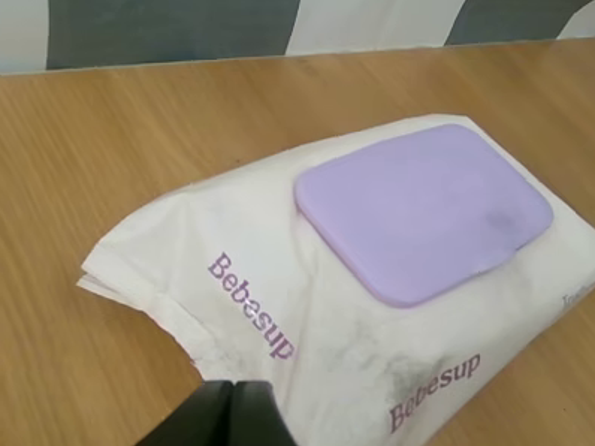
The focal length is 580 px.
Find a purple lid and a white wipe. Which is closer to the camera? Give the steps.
Purple lid: at (423, 210), depth ≈ 22.1 cm
White wipe: at (367, 374), depth ≈ 18.5 cm
Comparison: 18.5 < 22.1
Answer: white wipe
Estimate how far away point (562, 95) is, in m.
0.473
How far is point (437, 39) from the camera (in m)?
0.462
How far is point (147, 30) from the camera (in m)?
0.330
